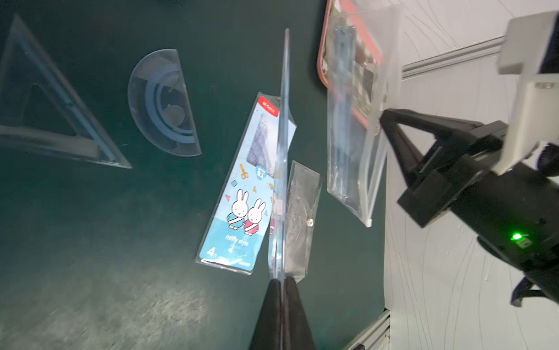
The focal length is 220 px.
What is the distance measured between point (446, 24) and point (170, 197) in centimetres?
73.9

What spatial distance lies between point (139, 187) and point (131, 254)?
0.188 ft

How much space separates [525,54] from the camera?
0.137m

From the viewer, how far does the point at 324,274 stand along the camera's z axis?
43.4cm

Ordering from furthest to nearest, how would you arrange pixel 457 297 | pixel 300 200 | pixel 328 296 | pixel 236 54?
1. pixel 457 297
2. pixel 328 296
3. pixel 300 200
4. pixel 236 54

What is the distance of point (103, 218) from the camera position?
18.9 centimetres

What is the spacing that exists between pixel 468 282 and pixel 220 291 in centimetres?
66.5

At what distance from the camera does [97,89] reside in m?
0.185

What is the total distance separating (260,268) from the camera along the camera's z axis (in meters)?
0.315

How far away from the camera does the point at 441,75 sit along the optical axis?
2.227 feet

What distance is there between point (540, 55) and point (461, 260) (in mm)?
642

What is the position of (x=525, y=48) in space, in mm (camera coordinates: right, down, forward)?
(156, -75, 138)

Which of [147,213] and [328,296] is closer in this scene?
[147,213]

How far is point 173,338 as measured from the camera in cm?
23.2

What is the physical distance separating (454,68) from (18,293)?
3.110 feet

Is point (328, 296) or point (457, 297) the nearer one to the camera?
point (328, 296)

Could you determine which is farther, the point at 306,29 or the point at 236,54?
the point at 306,29

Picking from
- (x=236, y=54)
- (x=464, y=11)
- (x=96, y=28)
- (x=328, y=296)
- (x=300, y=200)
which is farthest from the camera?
(x=464, y=11)

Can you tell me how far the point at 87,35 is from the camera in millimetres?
179

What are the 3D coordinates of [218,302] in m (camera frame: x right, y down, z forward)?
(-0.073, 0.142, 0.268)

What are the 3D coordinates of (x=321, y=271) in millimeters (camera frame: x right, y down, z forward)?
(80, 172, 427)

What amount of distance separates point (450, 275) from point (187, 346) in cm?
68.4

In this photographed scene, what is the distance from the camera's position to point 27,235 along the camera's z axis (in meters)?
0.158
